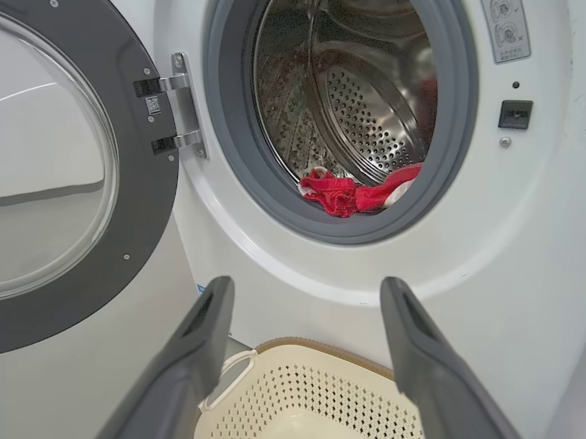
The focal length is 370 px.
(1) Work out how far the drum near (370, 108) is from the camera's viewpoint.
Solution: 757 millimeters
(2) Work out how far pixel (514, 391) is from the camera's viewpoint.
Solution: 369 millimeters
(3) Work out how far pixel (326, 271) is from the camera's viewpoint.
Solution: 493 millimeters
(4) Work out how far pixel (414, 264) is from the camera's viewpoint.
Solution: 404 millimeters
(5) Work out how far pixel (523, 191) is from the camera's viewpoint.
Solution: 308 millimeters
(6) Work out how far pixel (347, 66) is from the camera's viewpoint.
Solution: 753 millimeters
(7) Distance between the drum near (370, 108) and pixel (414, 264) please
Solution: 445 millimeters
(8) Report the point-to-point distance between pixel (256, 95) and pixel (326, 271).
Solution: 273 millimeters
